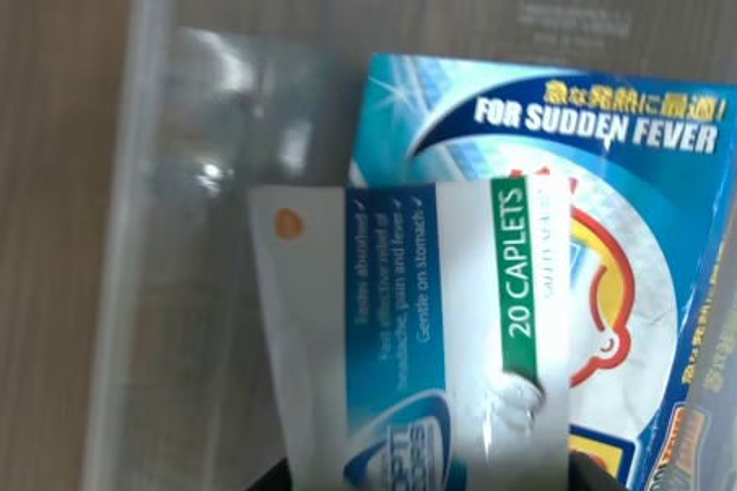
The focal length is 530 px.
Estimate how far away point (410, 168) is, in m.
0.147
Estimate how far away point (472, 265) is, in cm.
7.9
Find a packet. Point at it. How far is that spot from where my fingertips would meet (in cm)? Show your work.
Where the fingertips would meet: pixel (418, 480), depth ≈ 9.5 cm
Packet: pixel (414, 273), depth ≈ 7.9 cm
Ahead = object depth - fingertip depth = 7.9 - 9.5 = -1.6 cm
Right of the fingertips ≈ -0.1 cm
Down from the fingertips ≈ -3.7 cm
Straight-line distance = √(ahead² + right² + down²) = √((-1.6)² + (-0.1)² + (-3.7)²) = 4.0 cm
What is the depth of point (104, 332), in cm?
23.6
